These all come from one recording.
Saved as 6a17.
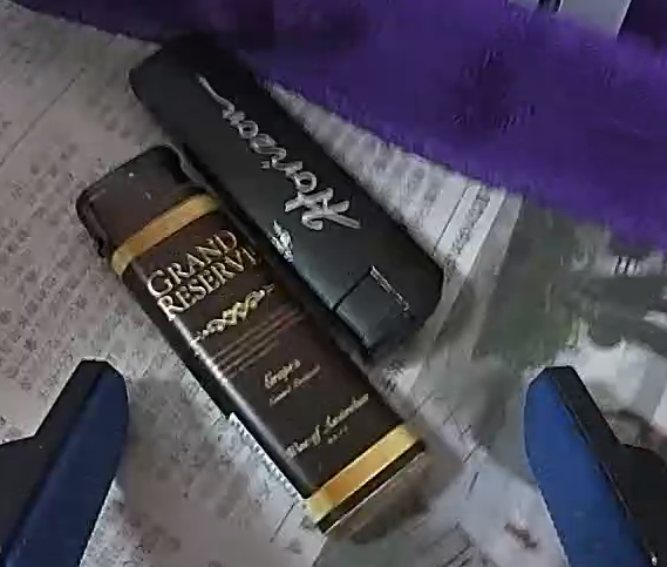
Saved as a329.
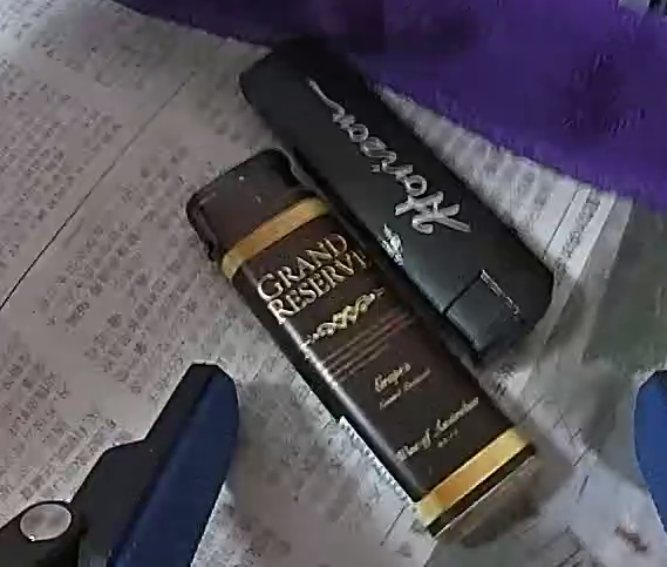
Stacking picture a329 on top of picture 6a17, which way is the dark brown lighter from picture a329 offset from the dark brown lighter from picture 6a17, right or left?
right

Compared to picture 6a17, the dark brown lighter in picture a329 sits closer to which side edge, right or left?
right

